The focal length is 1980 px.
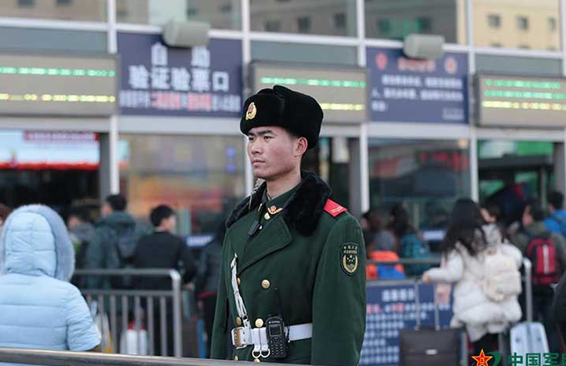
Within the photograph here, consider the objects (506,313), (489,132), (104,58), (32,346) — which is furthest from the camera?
(489,132)

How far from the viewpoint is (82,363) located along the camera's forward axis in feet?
18.0

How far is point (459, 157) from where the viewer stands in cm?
2438

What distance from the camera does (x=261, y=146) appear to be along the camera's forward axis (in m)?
6.17

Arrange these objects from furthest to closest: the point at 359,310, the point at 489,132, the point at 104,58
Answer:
the point at 489,132
the point at 104,58
the point at 359,310

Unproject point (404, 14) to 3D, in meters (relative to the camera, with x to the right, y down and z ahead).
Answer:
(1.45, -2.02, 23.75)

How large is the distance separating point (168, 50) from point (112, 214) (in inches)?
150

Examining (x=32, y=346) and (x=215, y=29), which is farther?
(x=215, y=29)

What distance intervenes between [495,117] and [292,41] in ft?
10.6

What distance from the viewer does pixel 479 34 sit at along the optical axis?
24758 millimetres

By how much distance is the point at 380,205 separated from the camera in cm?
2332

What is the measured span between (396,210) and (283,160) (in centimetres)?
1440

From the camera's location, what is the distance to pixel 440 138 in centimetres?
2405

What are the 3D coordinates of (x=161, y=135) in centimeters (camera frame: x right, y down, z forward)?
(-130, -50, 2112)

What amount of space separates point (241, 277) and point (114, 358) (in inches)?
39.5

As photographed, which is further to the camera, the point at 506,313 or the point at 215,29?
the point at 215,29

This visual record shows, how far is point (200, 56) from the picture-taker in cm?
2136

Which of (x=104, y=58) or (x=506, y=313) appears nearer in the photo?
(x=506, y=313)

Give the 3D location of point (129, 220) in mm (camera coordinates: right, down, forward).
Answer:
(-1371, 337, 17694)

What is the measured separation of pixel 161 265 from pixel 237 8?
587 cm

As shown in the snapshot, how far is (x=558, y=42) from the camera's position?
85.0 feet

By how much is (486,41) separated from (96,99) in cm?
664

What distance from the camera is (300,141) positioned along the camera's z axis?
6279mm
